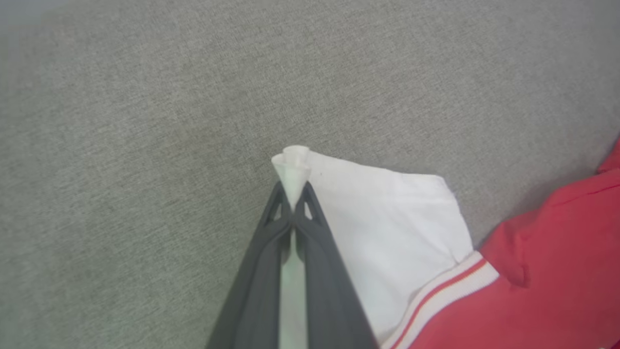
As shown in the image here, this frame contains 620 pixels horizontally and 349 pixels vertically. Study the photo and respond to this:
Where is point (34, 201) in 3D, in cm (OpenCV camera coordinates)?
(-14.4, 1.4, 12.2)

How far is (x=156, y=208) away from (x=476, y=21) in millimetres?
269

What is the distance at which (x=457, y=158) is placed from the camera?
0.18m

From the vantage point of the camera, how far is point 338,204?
151mm

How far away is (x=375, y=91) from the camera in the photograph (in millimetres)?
170

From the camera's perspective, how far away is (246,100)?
0.15 m

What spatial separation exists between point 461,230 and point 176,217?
17.4 centimetres

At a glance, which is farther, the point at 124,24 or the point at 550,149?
the point at 550,149

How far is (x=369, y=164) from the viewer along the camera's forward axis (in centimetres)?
16.1

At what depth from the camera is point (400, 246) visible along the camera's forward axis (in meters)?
0.16

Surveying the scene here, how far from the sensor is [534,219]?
18.2 centimetres

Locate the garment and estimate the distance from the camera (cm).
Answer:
(386, 233), 15.5 cm

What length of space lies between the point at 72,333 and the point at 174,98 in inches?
5.26

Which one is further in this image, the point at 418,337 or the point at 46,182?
the point at 418,337

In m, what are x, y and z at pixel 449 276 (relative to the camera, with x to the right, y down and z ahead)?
(0.087, 0.064, 0.160)

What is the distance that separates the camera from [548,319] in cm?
17.8

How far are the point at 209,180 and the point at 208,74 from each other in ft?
0.21
